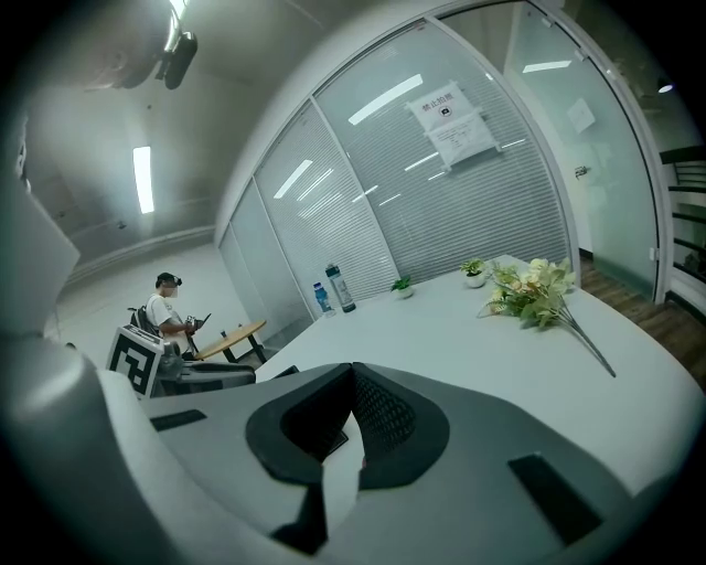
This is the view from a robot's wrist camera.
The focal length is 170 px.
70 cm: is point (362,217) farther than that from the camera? Yes
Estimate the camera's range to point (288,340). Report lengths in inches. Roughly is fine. It's roughly 98 in from the lens.
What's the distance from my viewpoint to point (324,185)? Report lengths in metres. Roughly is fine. The camera is 1.19 m from point (324,185).
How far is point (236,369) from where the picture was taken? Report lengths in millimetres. Point (236,369) sits about 207 mm away.
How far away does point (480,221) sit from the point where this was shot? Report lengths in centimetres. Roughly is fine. Point (480,221) sits about 75 cm away.
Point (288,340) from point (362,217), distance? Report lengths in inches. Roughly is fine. approx 88 in
